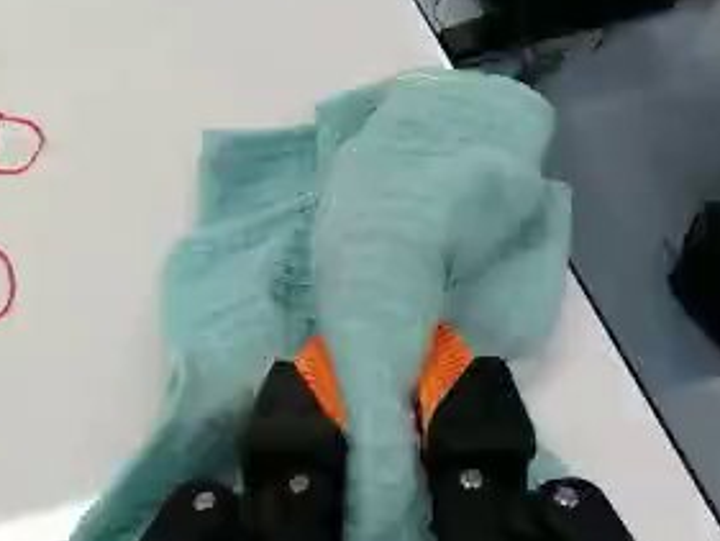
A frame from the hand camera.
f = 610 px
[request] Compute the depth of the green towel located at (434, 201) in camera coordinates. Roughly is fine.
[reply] 17 cm.
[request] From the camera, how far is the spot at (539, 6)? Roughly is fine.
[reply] I'd say 139 cm.
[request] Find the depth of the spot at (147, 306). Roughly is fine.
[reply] 24 cm, roughly.
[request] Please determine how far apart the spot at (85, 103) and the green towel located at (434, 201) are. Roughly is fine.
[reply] roughly 20 cm
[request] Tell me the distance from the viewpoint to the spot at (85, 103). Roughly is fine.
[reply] 29 cm.
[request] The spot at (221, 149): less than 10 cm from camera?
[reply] no
